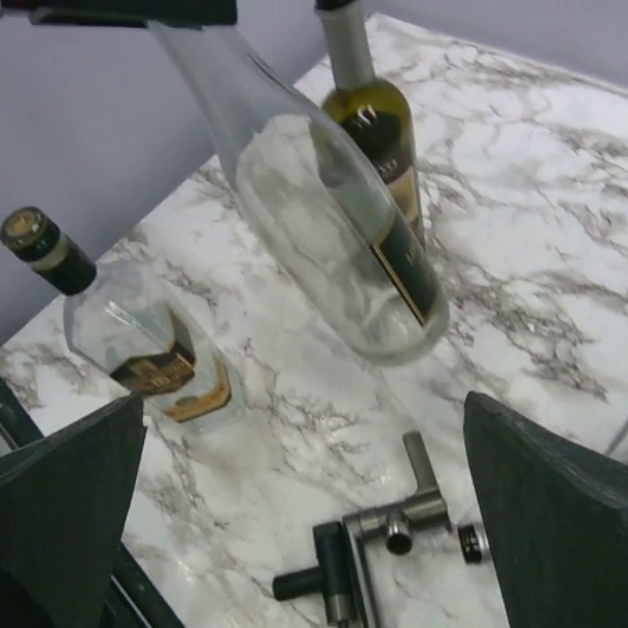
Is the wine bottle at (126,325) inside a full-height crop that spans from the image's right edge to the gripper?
no
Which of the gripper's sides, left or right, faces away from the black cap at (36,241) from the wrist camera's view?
right
